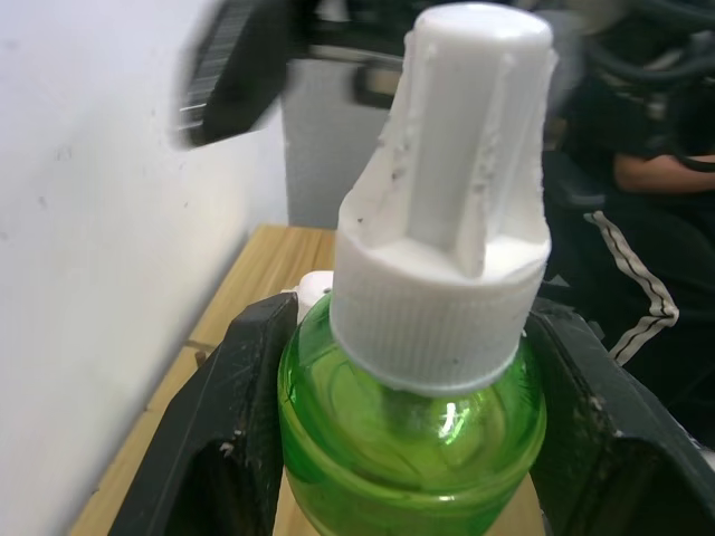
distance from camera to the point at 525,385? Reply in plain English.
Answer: The point at 525,385 sits 0.067 metres from the camera.
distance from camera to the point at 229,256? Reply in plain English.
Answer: The point at 229,256 sits 0.488 metres from the camera.
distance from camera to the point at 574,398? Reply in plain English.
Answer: The point at 574,398 sits 0.062 metres from the camera.
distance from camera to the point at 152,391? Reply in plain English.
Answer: The point at 152,391 sits 0.348 metres from the camera.
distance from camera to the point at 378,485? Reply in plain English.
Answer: The point at 378,485 sits 0.061 metres from the camera.
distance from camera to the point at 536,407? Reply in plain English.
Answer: The point at 536,407 sits 0.067 metres from the camera.
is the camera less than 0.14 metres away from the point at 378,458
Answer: Yes
